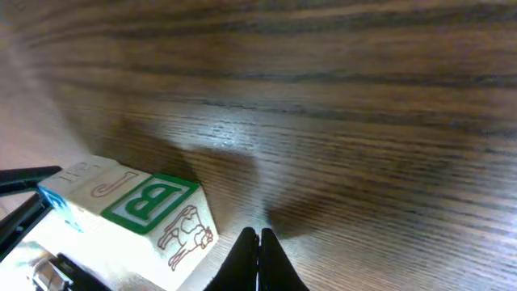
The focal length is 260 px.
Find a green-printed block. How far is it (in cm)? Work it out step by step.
Pixel: (144, 206)
Opposite edges: (120, 225), (182, 180)
Apparent size = √((182 − 120)² + (225 − 180)²) = 77 px
Real size ≈ 2.8 cm
Depth = focal length × real size ÷ apparent size = 260 × 2.8 ÷ 77 = 9.5 cm
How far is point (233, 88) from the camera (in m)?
0.074
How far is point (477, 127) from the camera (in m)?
0.048
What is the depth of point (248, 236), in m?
0.083
